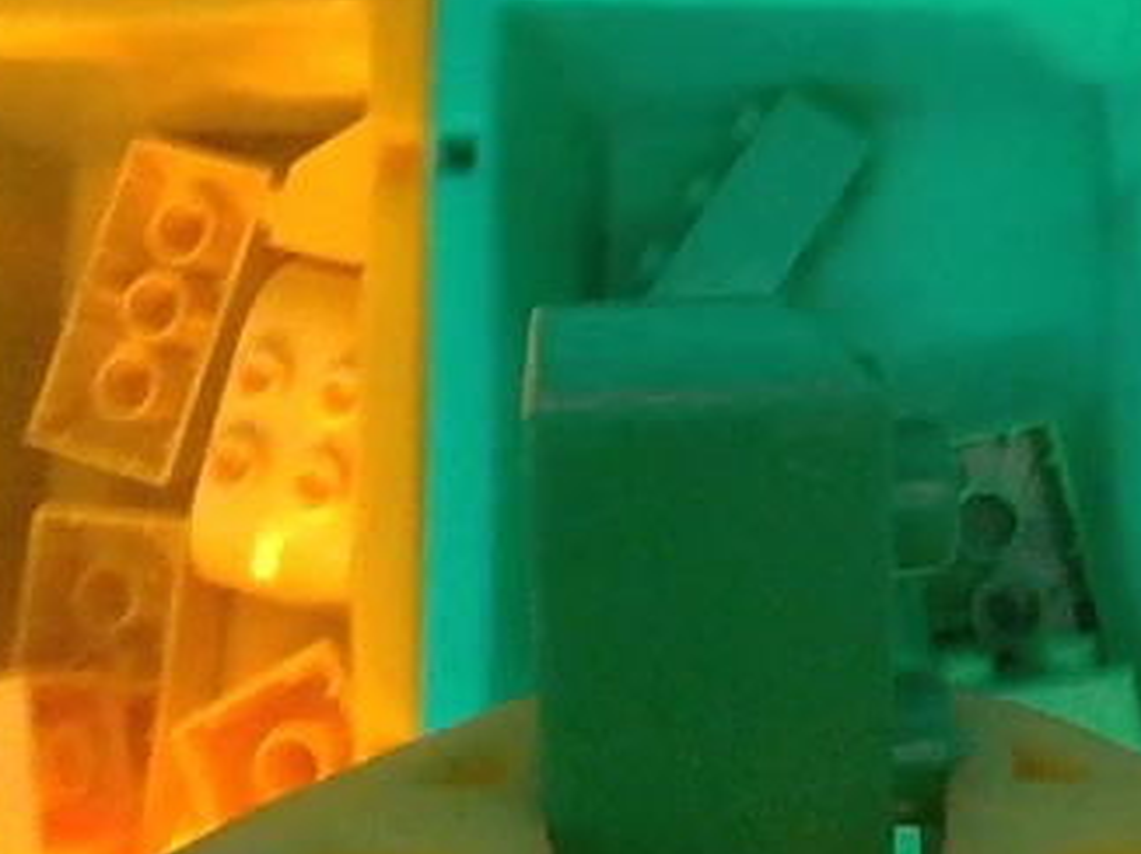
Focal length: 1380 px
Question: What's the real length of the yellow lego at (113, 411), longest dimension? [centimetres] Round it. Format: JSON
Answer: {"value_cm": 7}

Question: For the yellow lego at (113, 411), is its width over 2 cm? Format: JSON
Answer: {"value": true}

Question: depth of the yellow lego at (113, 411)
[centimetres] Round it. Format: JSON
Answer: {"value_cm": 27}

